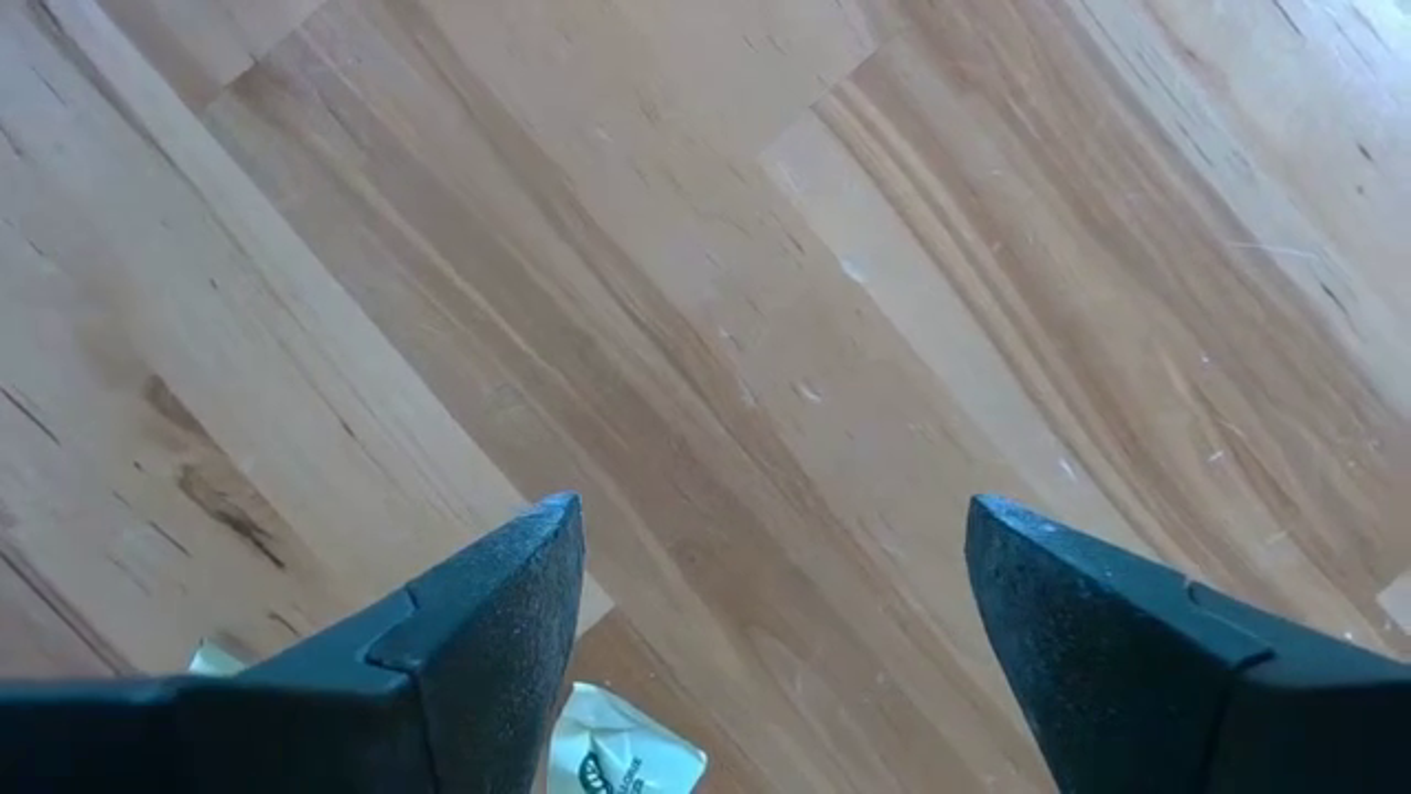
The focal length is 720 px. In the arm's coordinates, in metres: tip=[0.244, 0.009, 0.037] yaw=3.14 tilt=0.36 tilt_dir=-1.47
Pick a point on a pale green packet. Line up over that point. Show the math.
Pale green packet: at (614, 753)
Spot straight below the gripper: (775, 483)
Offset right in the picture ≈ -0.035 m
Offset up in the picture ≈ -0.059 m
Picture right, in the arm's axes = (cos(yaw), sin(yaw)) = (cos(3.14), sin(3.14)) = (-1.000, 0.002)
Picture up, in the arm's axes = (-sin(yaw), cos(yaw)) = (-0.002, -1.000)
Move = offset right * picture right + offset up * picture up = -0.035 * (-1.000, 0.002) + (-0.059) * (-0.002, -1.000) = (0.035, 0.059) m
Target = tip + move = (0.244, 0.009) + (0.035, 0.059) = (0.279, 0.068) m
Distance to move = sqrt(0.035^2 + 0.059^2) = 0.069 m
Lined up already (within 0.02 m)? 0.069 >= 0.02, so no
